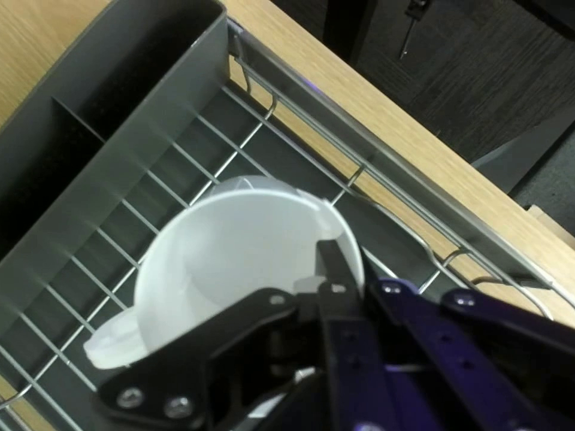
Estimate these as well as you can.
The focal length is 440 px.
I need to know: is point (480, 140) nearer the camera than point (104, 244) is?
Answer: no
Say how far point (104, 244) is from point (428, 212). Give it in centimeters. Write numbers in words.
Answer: twenty-five centimetres
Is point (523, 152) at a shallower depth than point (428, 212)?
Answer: no
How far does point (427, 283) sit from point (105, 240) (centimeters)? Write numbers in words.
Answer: twenty-six centimetres
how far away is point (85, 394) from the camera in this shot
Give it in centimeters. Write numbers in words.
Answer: thirty-four centimetres
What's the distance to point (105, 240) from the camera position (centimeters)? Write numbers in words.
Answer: thirty-five centimetres
